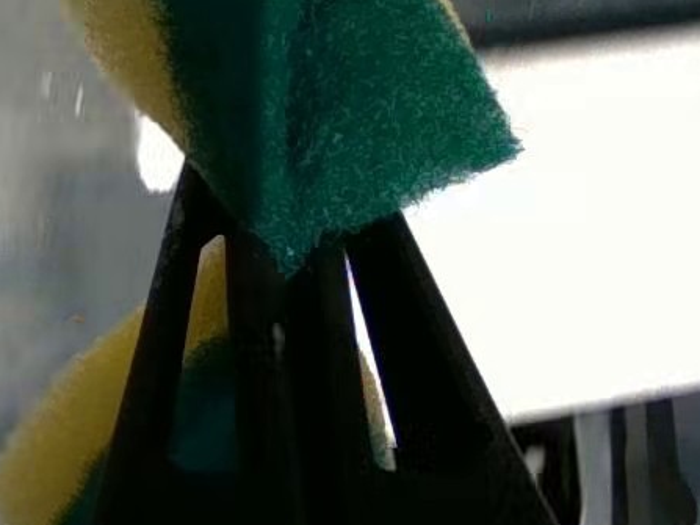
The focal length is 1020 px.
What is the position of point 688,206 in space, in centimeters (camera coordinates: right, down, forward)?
(9.3, -1.7, 30.2)

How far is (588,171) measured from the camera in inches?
11.53

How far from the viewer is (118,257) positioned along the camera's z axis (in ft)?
0.852

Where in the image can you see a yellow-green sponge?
[310,60]

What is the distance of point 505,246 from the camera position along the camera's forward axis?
0.289 m

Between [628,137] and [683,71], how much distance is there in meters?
0.024

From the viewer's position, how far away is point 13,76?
247 millimetres

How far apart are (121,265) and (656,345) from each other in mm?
153

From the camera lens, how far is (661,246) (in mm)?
301

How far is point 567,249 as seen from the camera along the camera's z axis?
29.4cm

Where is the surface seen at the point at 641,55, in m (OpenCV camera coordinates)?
(0.079, -0.058, 0.293)

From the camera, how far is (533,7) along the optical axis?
499mm

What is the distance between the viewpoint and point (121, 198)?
0.848 feet
